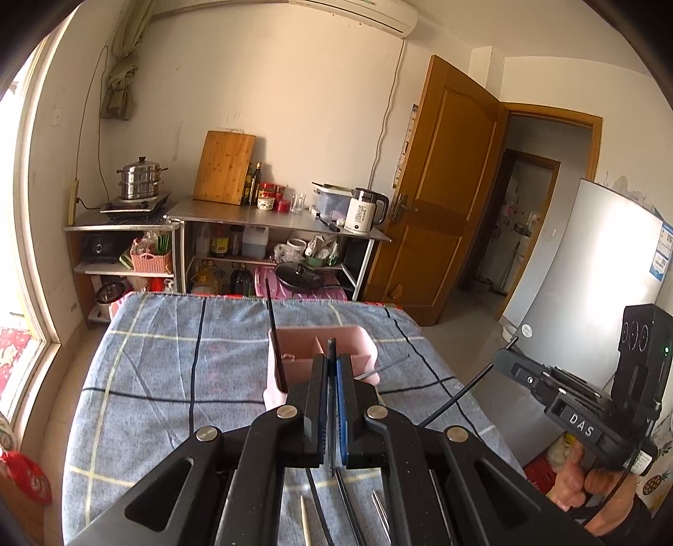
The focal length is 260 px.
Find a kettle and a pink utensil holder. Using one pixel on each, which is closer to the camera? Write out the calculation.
Kettle: pixel (361, 213), depth ≈ 130.8 cm
Pink utensil holder: pixel (298, 344), depth ≈ 37.5 cm
Compare the depths: 37.5 < 130.8
Closer: pink utensil holder
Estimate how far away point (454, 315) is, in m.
2.465
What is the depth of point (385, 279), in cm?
171.1
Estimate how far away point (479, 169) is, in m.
1.445
